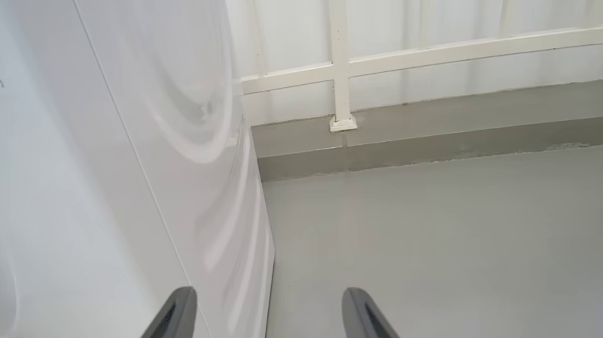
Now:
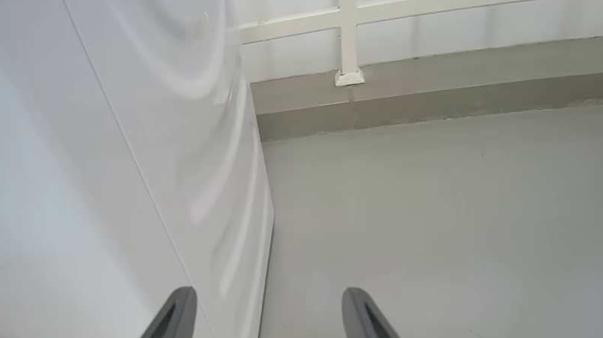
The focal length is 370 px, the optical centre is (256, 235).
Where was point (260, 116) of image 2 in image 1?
[261, 159]
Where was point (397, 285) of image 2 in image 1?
[390, 318]
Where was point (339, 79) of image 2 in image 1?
[333, 125]
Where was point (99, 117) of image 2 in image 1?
[140, 192]
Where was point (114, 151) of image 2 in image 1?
[150, 217]
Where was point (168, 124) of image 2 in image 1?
[188, 187]
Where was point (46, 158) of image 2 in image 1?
[103, 228]
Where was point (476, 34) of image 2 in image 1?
[460, 83]
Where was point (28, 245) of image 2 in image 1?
[78, 291]
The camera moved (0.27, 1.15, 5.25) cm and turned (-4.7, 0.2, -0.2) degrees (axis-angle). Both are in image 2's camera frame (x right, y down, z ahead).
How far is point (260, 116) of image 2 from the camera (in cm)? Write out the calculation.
In image 1: (261, 159)
Lens distortion: small
Without the rotation = (261, 159) rotated by (4.7, -0.2, 0.2) degrees = (260, 127)
Shift in y = 127 - 116 = 11 px
Pixels from centre = 127 - 235 = -108 px
Depth = (focal length * move down - pixels from centre * move ahead) / shift = (370 * 1.15 - (-108) * 5.25) / 11 = (425.5 - (-567)) / 11 = 992.5 / 11 = 90.2 cm
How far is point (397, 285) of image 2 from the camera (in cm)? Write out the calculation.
In image 1: (390, 318)
Lens distortion: small
Without the rotation = (390, 318) rotated by (4.7, -0.2, 0.2) degrees = (386, 287)
Shift in x = 386 - 397 = -11 px
Pixels from centre = 386 - 256 = 130 px
Depth = (focal length * move right - pixels from centre * move ahead) / shift = (370 * 0.27 - 130 * 5.25) / (-11) = (99.9 - 682.5) / (-11) = -582.6 / (-11) = 53.0 cm
